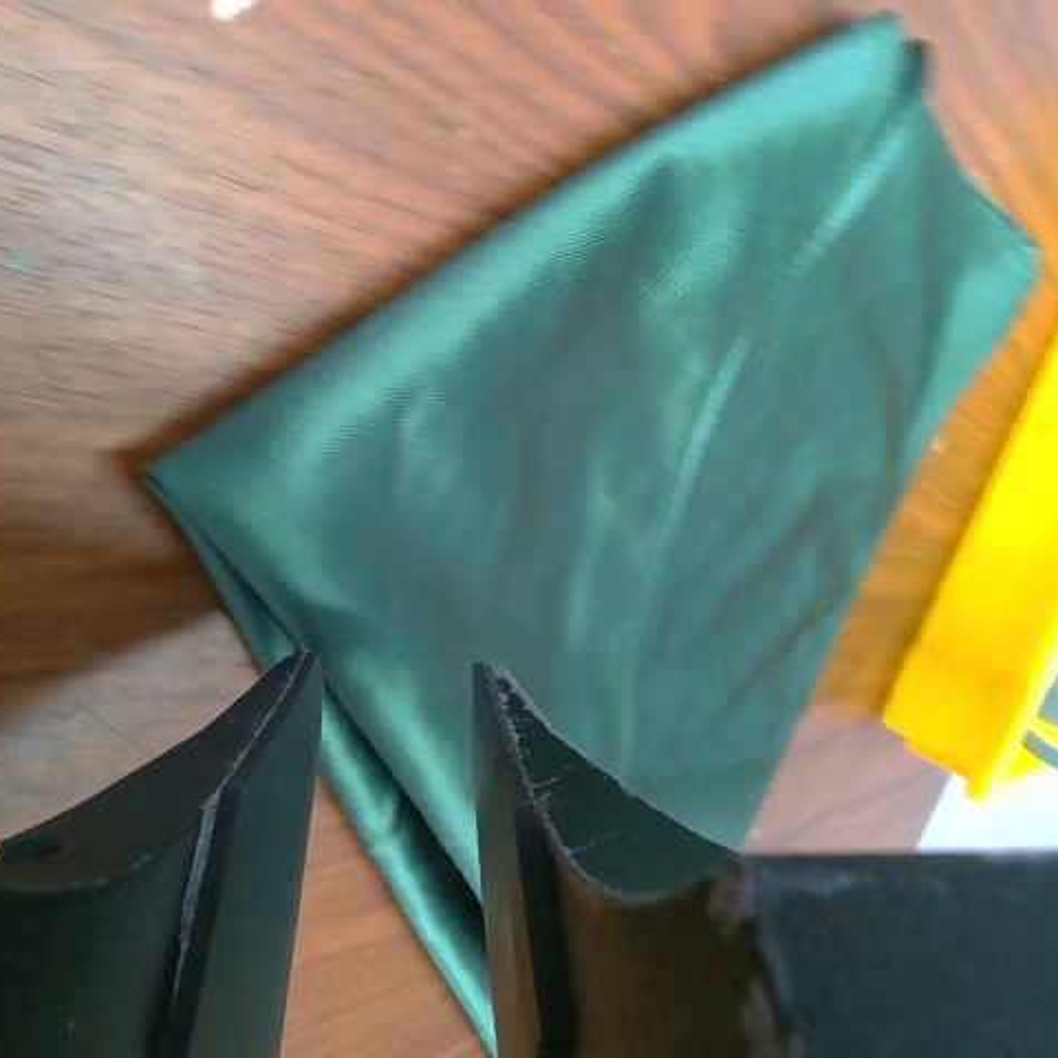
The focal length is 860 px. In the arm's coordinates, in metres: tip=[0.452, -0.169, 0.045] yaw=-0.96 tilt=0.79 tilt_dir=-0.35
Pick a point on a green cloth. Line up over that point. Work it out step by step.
Green cloth: at (607, 463)
Where the gripper would land: (322, 626)
Offset right in the image ≈ 0.087 m
Offset up in the image ≈ 0.012 m
Image right, in the arm's axes = (cos(yaw), sin(yaw)) = (cos(-0.96), sin(-0.96)) = (0.574, -0.819)
Image up, in the arm's axes = (-sin(yaw), cos(yaw)) = (0.819, 0.574)
Move = offset right × image right + offset up × image up = 0.087 × (0.574, -0.819) + 0.012 × (0.819, 0.574) = (0.060, -0.064) m
Goal = tip + move = (0.452, -0.169) + (0.060, -0.064) = (0.512, -0.233) m
Distance to move = √(0.060² + (-0.064)²) = 0.088 m
Already lined up (within 0.02 m)? 0.088 ≥ 0.02, so no
